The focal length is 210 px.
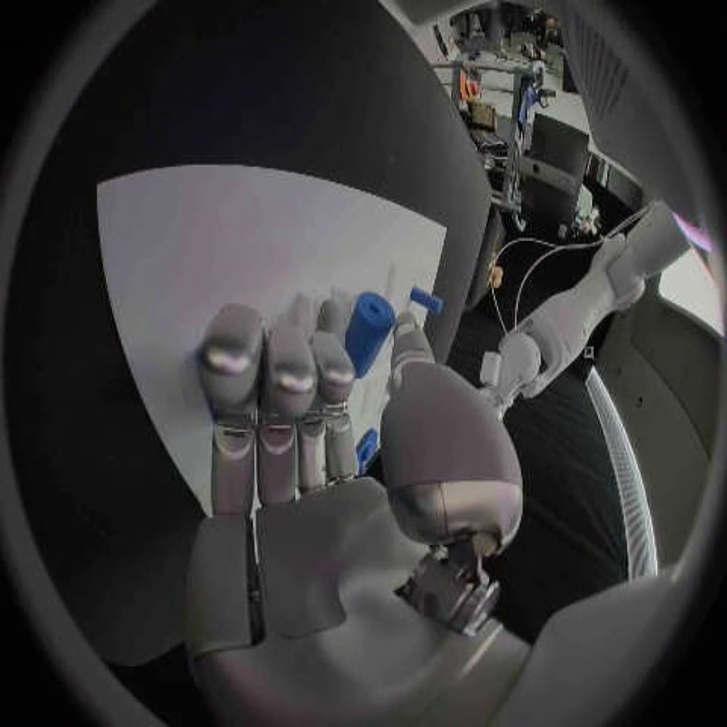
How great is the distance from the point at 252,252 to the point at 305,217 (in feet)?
0.125

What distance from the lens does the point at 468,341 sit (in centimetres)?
199.7

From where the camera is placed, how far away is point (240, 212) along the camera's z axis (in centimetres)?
8.5

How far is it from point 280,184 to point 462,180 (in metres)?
0.339

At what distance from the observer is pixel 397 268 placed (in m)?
0.213

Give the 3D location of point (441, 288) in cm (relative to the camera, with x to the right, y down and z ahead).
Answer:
(16.6, -11.6, 37.3)

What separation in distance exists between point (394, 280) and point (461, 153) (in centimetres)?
23.2

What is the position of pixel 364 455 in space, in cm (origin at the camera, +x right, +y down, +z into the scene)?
(1.2, 12.5, 33.1)

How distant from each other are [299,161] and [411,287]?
0.621 feet

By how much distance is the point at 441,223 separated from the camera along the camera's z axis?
27.1cm

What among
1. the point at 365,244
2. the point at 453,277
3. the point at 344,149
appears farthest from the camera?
the point at 453,277

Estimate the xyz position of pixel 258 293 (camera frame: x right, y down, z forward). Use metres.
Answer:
(-0.059, -0.033, 0.112)

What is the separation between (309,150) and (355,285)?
3.72 inches

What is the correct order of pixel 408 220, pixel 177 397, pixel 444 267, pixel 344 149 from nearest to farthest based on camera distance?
1. pixel 177 397
2. pixel 344 149
3. pixel 408 220
4. pixel 444 267

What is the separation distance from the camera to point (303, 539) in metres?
0.062

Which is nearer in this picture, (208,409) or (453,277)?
(208,409)

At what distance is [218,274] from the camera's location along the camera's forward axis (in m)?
0.089

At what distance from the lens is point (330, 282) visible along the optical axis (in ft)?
0.497

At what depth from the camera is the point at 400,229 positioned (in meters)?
0.191

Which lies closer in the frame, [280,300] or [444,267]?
[280,300]

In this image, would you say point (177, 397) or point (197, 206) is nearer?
point (197, 206)

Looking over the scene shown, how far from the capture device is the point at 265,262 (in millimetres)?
108

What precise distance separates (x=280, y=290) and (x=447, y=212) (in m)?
0.287
